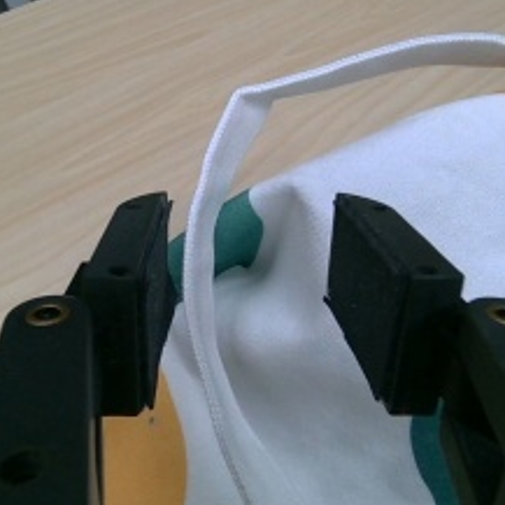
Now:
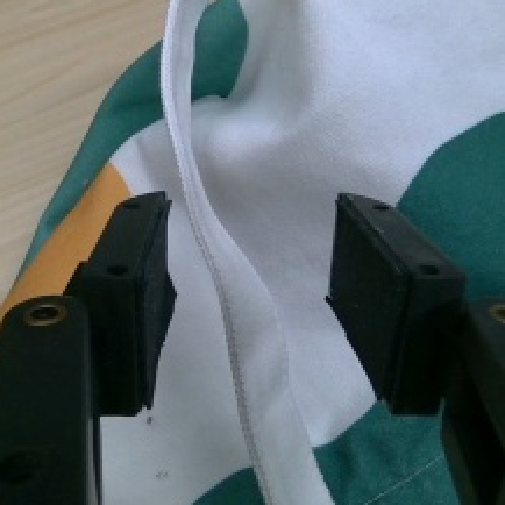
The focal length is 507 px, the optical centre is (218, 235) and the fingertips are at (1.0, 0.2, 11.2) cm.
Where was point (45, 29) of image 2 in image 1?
[77, 185]
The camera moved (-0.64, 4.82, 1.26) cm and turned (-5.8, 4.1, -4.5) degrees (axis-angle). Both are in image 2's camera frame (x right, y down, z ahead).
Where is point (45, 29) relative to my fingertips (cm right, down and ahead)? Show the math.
Same point in image 1: (77, 185)
Lens distortion: small
Without the rotation = (77, 185) rotated by (5.8, -4.1, 4.5) degrees = (41, 118)
Parallax in y = 118 − 29 = 89 px
Pixels from centre = 118 − 235 = -117 px
Depth = (focal length × move down − pixels from centre × move ahead) / parallax = (507 × 4.82 − (-117) × 1.26) / 89 = (2443.74 − (-147.42)) / 89 = 2591.16 / 89 = 29.1 cm
Right of the camera = (x − centre x) × depth / focal length = (45 − 218) × 29.1 / 507 = -9.9 cm
Down from the camera = (y − centre y) × depth / focal length = (29 − 235) × 29.1 / 507 = -11.8 cm
From the fingertips = (right, down, depth) − fingertips = (-9.9, -11.8, 29.1) − (1.0, 0.2, 11.2) = (-10.9, -12.0, 17.9) cm
Between the fingers? no
